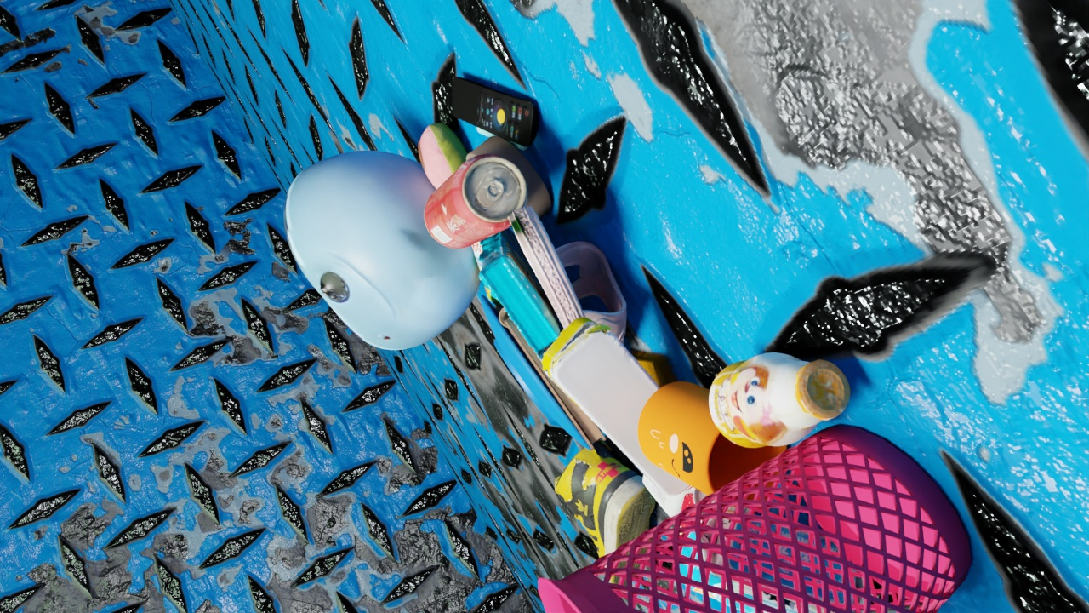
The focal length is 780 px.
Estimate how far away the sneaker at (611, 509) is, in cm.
100.4
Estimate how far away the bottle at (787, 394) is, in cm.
52.1
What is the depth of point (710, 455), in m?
0.598
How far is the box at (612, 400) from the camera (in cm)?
68.2
